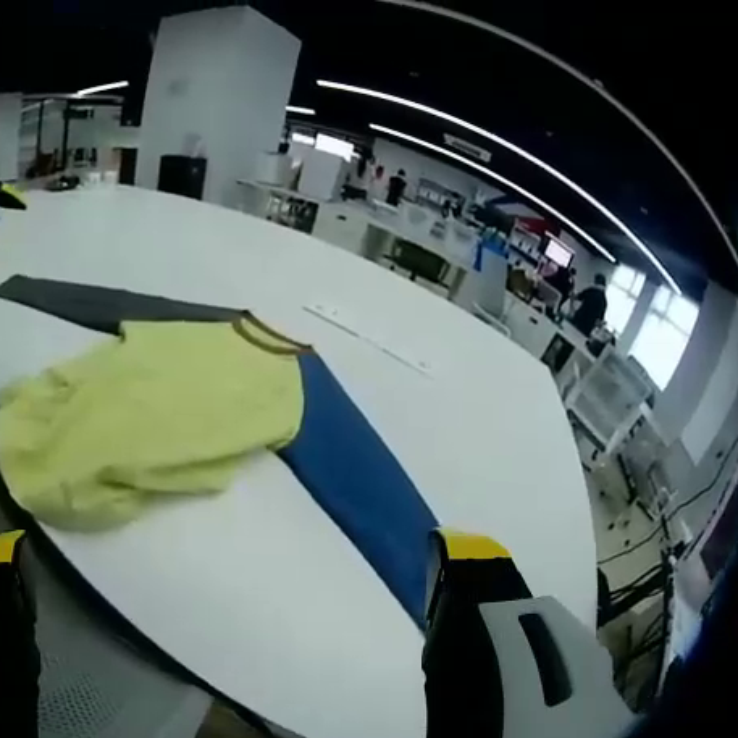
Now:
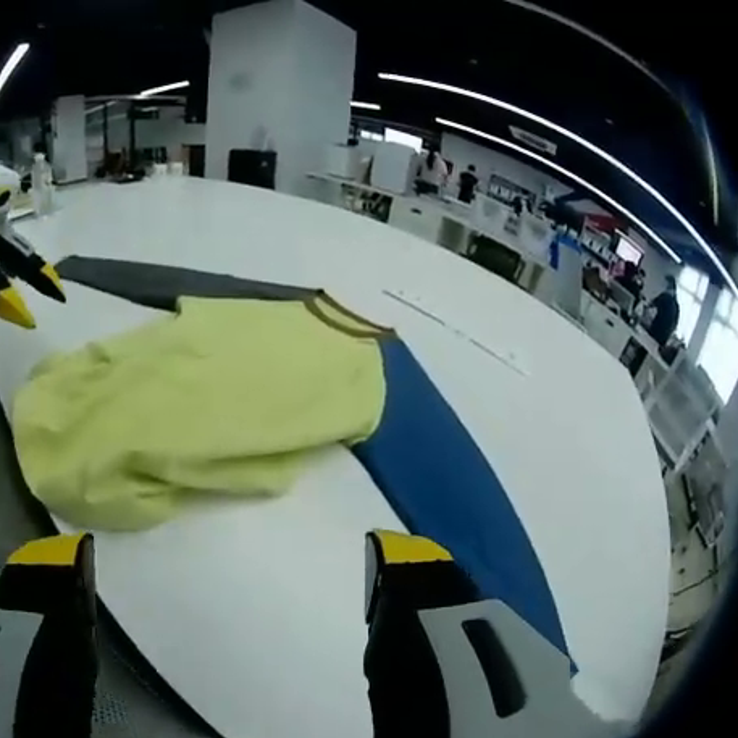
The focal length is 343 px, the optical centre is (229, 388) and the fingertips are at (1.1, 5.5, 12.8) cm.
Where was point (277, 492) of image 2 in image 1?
[221, 491]
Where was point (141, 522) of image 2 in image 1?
[116, 522]
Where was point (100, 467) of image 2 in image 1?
[79, 480]
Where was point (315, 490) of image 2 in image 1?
[251, 488]
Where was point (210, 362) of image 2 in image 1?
[156, 383]
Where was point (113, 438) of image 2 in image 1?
[84, 454]
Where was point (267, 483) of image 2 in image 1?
[213, 484]
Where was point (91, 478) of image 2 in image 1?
[72, 489]
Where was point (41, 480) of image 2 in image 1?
[26, 494]
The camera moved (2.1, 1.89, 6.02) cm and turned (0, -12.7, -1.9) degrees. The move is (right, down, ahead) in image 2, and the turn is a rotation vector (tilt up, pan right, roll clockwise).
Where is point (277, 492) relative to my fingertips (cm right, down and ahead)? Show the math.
Same point in image 1: (221, 491)
Lens distortion: too large to triangulate
Depth by eye ≈ 24.1 cm
Right of the camera ≈ 3.5 cm
Down from the camera ≈ 7.6 cm
Offset = (right, down, depth) - fingertips = (3.5, 7.6, 24.1) - (1.1, 5.5, 12.8) = (2.4, 2.1, 11.3) cm
Would the fingertips close on that exact spot? no
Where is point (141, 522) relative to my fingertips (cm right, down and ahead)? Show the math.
Same point in image 1: (116, 522)
Lens distortion: too large to triangulate
Depth by eye ≈ 21.0 cm
Right of the camera ≈ -5.9 cm
Down from the camera ≈ 8.9 cm
Offset = (right, down, depth) - fingertips = (-5.9, 8.9, 21.0) - (1.1, 5.5, 12.8) = (-7.0, 3.4, 8.2) cm
Would the fingertips close on that exact spot? no
